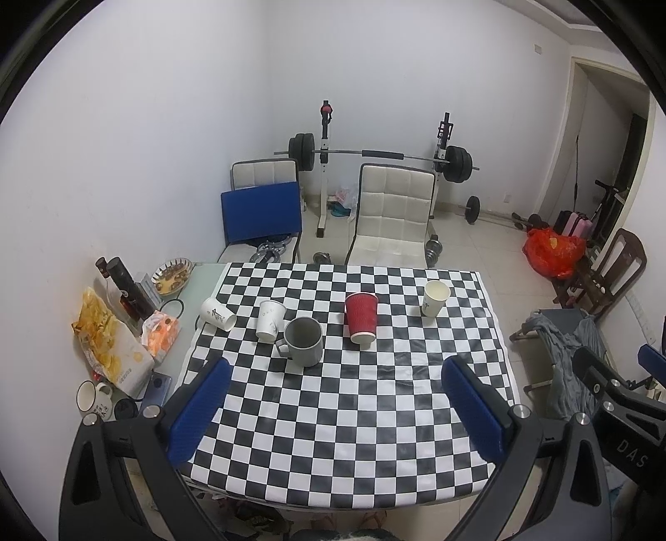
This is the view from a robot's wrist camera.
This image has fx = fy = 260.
Depth-wise, which is further back, the point at column 338, row 75 or the point at column 157, row 334?
The point at column 338, row 75.

Can you tell if the point at column 169, row 323 is more than 30 cm away from the camera?
Yes.

Nearer to camera: the point at column 232, row 243, or the point at column 441, row 358?
The point at column 441, row 358.

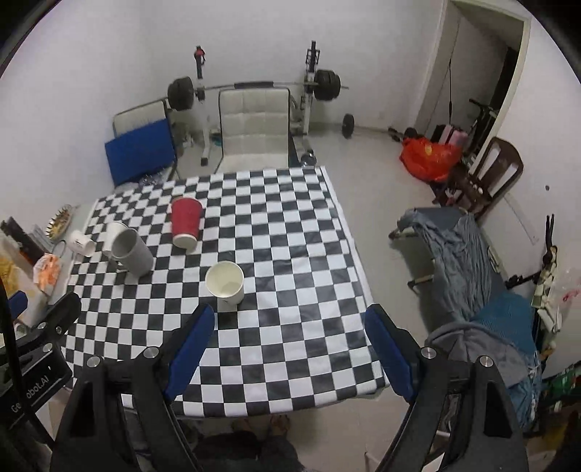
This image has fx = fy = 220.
Depth-wise, which is further back, the point at column 332, row 321 or the point at column 435, row 161?
The point at column 435, row 161.

Can you tell if the point at column 226, row 120 is more than 200 cm away from the camera?
No.

Nearer to camera: the point at column 267, row 64, or the point at column 376, row 117?
The point at column 267, row 64.

